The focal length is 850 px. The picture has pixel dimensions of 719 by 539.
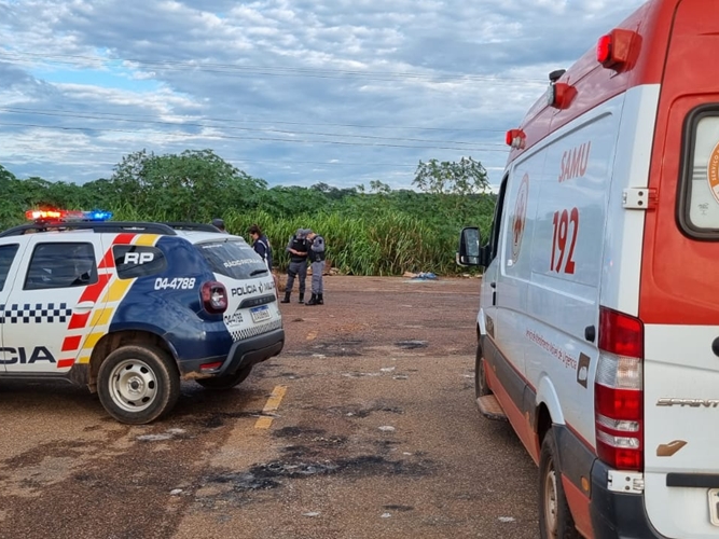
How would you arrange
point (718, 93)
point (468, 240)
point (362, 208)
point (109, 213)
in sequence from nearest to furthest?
1. point (718, 93)
2. point (468, 240)
3. point (109, 213)
4. point (362, 208)

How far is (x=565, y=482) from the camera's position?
3.74m

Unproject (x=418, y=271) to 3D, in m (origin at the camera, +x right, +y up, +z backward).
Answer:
(2.01, -0.06, -28.79)

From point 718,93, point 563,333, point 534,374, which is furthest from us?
point 534,374

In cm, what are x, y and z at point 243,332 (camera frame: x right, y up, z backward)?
(-101, -55, -747)

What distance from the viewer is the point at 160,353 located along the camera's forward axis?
7.23 meters

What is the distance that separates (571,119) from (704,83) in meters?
1.12

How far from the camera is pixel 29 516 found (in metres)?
5.04

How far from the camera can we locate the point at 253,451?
6.43 m

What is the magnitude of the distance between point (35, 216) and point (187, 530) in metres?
4.83

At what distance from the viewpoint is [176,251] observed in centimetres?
730

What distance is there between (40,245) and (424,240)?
22.0 m

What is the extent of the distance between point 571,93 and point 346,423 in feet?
12.8

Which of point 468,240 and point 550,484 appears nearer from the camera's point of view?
point 550,484

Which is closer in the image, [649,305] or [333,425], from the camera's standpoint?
[649,305]

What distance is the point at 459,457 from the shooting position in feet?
20.6

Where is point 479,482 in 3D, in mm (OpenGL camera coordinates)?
(798, -1420, -5661)

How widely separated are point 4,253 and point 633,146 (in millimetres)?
6092

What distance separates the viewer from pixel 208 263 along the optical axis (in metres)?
7.34

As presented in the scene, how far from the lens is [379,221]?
96.1 ft

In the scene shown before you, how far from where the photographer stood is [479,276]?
93.9 feet

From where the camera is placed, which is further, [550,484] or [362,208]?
[362,208]

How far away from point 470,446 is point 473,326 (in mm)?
7855
